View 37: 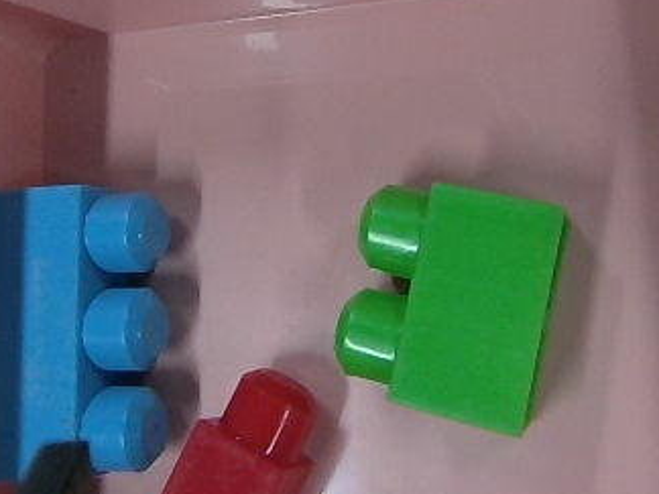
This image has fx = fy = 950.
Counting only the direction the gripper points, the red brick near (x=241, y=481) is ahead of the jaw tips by 11 cm.
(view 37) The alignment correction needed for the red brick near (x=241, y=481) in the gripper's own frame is 3 cm to the left and 6 cm down.
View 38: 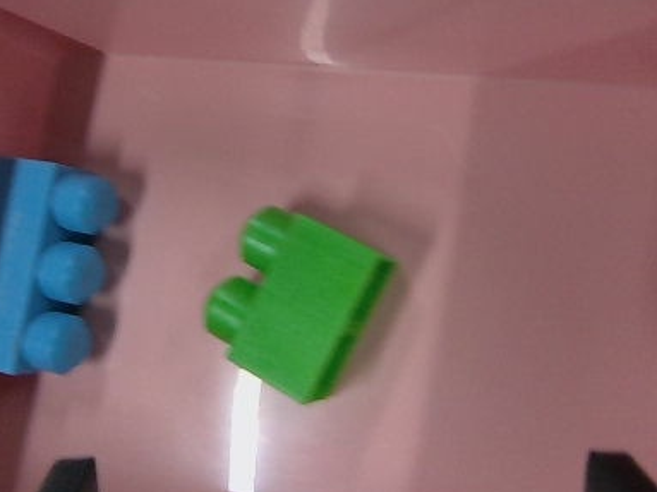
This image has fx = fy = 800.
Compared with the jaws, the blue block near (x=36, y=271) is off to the left.
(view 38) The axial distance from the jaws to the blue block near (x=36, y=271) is 19 cm.
